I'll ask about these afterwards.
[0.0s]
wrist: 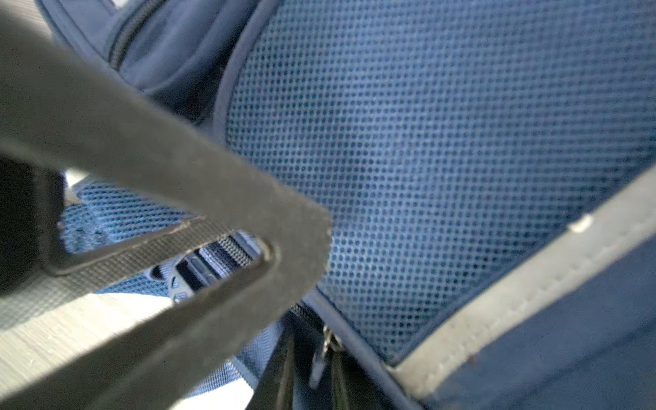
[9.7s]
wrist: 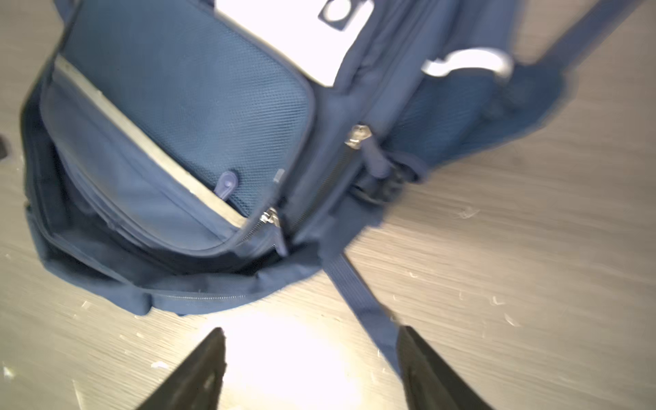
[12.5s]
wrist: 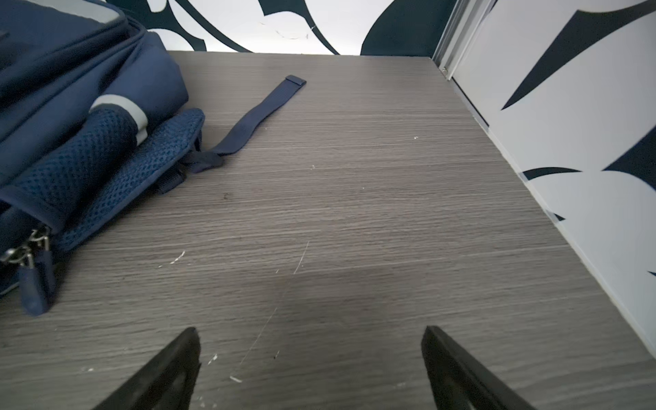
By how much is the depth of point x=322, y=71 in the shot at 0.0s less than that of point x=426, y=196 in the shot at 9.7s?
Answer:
14 cm
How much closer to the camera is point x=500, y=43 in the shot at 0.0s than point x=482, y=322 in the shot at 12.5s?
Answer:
10 cm
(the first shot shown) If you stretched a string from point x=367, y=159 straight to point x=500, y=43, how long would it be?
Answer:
about 4 cm
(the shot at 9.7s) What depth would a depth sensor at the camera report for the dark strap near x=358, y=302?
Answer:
about 21 cm
